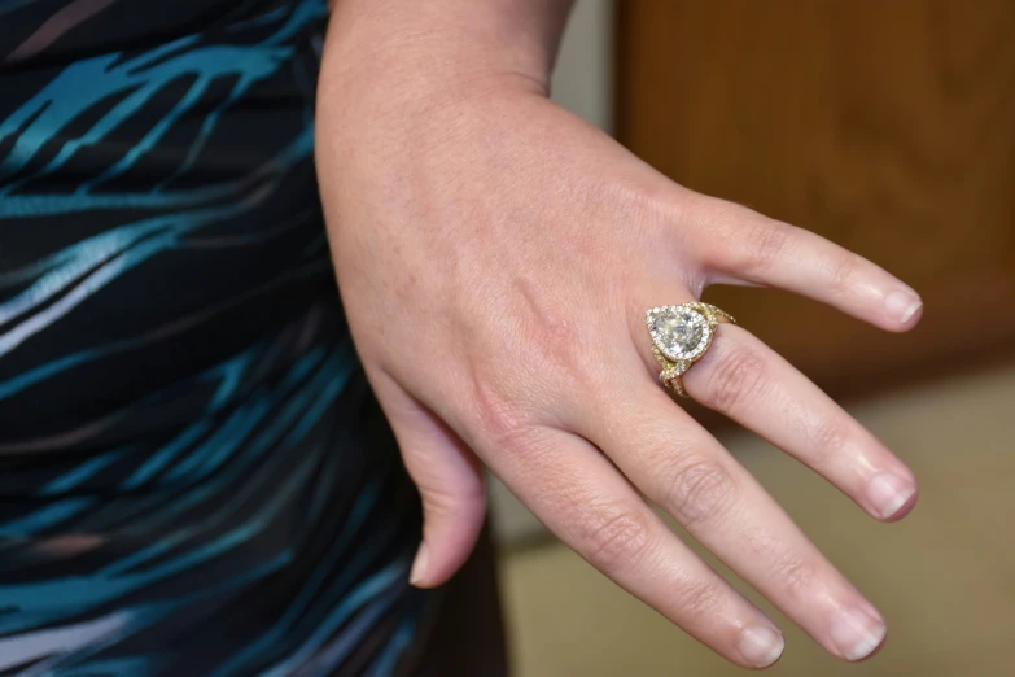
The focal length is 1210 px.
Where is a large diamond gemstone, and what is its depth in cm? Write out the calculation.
Location: (678, 331)
Opposite edges: (648, 317), (705, 344)
Size in the image = sqrt((705 - 648)^2 + (344 - 317)^2) = 63 px
Actual size: about 1.4 cm
Depth = focal length * actual size / size in the image = 1210 * 1.4 / 63 = 26.9 cm
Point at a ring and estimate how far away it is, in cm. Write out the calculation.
Location: (682, 337)
Opposite edges: (660, 381), (699, 302)
Size in the image = sqrt((699 - 660)^2 + (381 - 302)^2) = 88 px
Actual size: about 2.0 cm
Depth = focal length * actual size / size in the image = 1210 * 2.0 / 88 = 27.5 cm
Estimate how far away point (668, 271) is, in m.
0.28
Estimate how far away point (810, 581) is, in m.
0.26
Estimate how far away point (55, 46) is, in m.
0.28
